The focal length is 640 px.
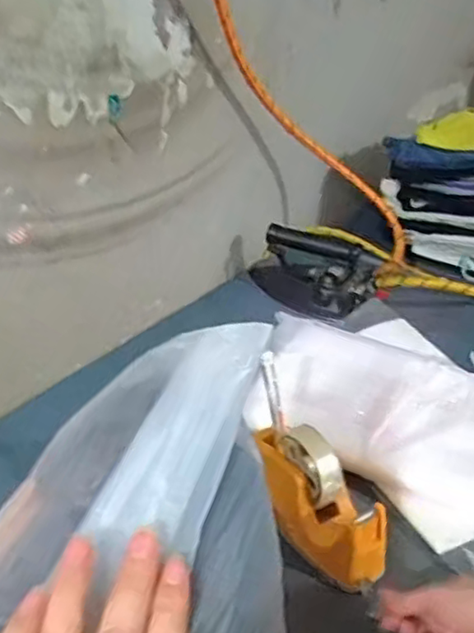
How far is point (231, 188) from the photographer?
1085 mm

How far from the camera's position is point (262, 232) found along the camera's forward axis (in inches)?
45.78

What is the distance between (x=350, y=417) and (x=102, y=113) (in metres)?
0.481

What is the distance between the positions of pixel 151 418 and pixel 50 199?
513 mm

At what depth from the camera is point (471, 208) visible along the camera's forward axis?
1.152 metres

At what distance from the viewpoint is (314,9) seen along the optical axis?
1118 mm

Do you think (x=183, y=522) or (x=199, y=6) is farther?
(x=199, y=6)

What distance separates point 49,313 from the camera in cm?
83.9

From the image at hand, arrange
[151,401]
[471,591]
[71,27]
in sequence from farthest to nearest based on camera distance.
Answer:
[71,27] > [471,591] > [151,401]

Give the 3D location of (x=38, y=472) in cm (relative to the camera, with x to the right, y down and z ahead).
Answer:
(-10.7, 8.4, 33.7)

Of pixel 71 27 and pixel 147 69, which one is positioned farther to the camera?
pixel 147 69

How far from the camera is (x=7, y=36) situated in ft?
2.191

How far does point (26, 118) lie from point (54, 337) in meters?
0.286

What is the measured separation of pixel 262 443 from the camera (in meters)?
0.717

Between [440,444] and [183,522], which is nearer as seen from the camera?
[183,522]

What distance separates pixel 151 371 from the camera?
358mm

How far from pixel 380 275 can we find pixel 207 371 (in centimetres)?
76.3

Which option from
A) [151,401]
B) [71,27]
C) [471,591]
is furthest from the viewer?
[71,27]

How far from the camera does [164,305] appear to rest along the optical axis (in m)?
1.024

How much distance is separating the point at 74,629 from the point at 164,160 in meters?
0.750

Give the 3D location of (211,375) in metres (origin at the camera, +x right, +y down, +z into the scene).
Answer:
(-0.014, 0.033, 0.351)

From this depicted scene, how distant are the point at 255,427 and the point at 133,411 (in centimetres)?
46.7

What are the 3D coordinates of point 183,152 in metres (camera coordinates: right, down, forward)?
(-0.077, -0.233, 0.940)
